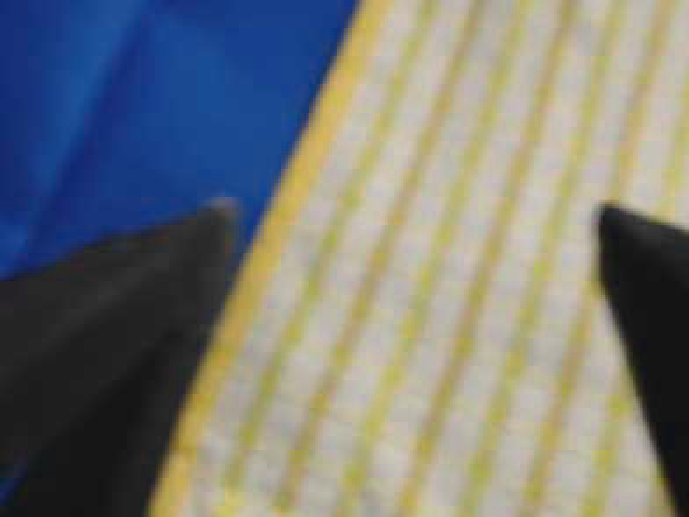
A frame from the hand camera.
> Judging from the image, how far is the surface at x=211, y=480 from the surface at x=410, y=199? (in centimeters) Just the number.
8.5
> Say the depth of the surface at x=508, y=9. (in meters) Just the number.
0.309
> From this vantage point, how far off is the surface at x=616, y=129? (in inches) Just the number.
11.4
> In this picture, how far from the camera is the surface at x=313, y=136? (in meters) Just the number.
0.297
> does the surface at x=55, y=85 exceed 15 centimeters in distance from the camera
yes
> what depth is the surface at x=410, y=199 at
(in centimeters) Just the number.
28.7
